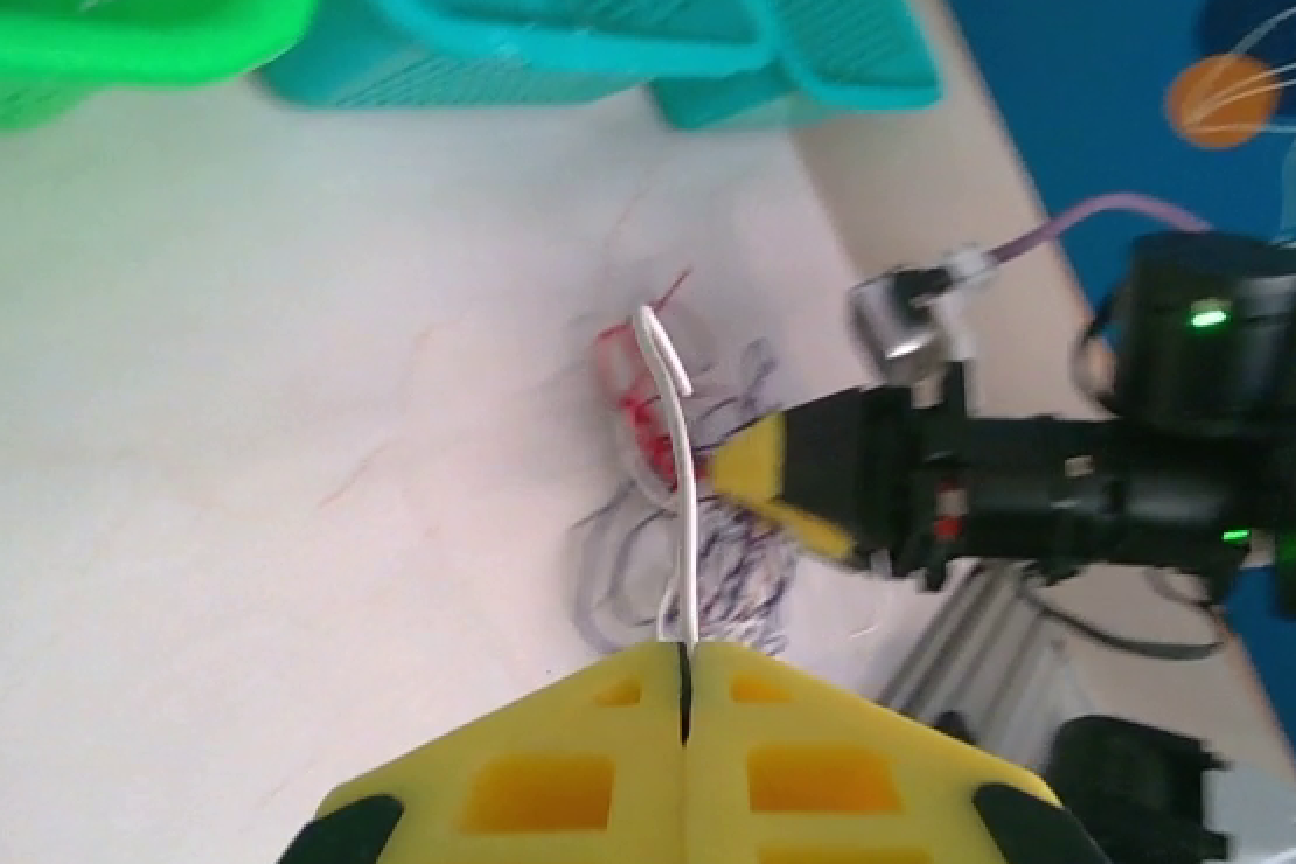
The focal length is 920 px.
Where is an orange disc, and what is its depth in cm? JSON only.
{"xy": [1224, 96], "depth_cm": 60.7}
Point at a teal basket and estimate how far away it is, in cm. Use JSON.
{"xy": [851, 50], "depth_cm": 69.9}
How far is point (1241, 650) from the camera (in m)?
0.67
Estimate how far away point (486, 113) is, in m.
0.45
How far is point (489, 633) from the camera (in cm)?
34.0
